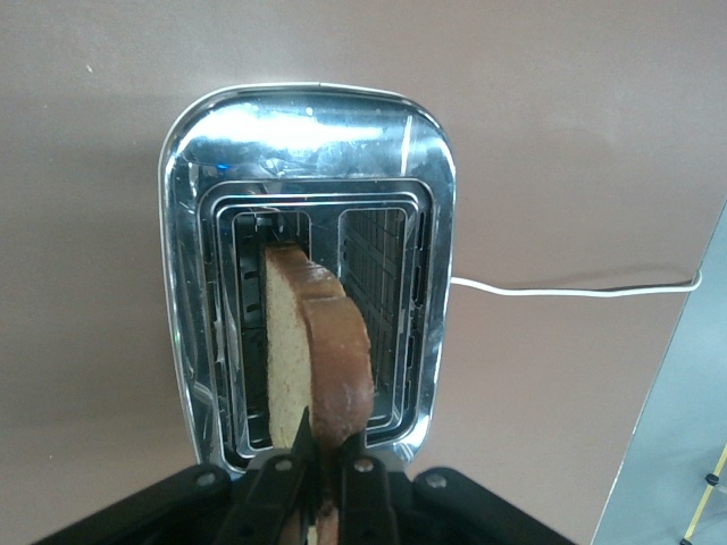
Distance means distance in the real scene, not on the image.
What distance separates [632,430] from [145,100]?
793mm

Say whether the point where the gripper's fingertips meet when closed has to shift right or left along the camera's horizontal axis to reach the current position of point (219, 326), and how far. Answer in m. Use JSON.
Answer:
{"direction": "left", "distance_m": 0.063}

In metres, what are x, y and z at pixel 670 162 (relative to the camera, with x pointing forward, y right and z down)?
(0.526, 0.367, -0.135)

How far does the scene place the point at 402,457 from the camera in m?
0.287

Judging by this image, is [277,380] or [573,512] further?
[573,512]

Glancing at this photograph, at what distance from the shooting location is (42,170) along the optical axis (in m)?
0.326

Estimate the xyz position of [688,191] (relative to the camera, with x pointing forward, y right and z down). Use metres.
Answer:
(0.551, 0.409, -0.105)

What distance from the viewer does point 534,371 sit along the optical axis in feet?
1.886

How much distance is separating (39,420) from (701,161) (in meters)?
0.773

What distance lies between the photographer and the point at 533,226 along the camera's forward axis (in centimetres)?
49.3

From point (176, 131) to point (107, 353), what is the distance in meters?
0.278

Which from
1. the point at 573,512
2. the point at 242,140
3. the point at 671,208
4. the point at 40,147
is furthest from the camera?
the point at 573,512

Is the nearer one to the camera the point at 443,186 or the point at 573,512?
the point at 443,186

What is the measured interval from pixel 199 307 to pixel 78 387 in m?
0.261

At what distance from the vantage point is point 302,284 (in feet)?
0.502

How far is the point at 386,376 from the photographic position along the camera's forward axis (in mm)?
293

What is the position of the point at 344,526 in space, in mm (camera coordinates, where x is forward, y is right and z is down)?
(88, -4, 51)

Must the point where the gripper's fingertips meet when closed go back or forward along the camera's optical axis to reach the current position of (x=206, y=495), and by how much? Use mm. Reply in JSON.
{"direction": "back", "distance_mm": 60}

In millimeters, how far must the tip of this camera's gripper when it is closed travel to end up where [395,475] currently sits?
48

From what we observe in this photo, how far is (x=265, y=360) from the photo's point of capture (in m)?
0.241

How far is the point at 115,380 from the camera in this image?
0.398 meters

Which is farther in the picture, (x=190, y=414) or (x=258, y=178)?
(x=190, y=414)

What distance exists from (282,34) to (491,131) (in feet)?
0.710

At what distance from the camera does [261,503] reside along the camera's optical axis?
0.098 meters

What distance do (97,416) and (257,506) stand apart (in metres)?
0.389

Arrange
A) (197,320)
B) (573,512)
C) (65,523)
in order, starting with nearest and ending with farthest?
(197,320)
(65,523)
(573,512)

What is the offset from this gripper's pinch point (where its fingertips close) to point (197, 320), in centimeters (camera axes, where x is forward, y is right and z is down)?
(5.4, -7.3, -3.7)
